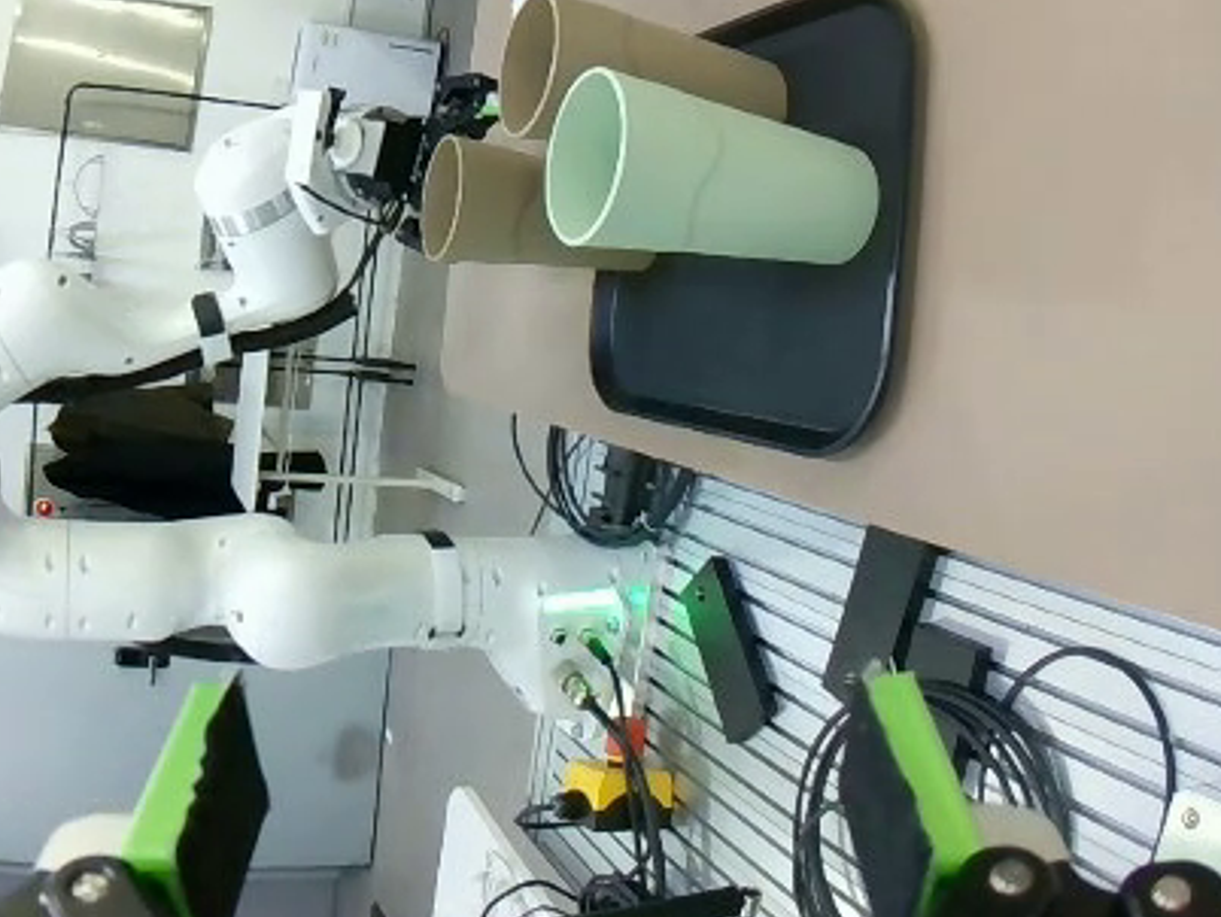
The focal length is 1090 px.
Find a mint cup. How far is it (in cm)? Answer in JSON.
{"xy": [657, 165], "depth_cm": 48.1}
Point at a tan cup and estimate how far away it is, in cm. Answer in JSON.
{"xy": [563, 34], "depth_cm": 55.5}
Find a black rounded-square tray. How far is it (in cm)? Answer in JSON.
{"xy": [766, 353], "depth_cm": 63.1}
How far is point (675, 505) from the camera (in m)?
0.986
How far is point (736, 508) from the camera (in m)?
0.907
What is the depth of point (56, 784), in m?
3.983
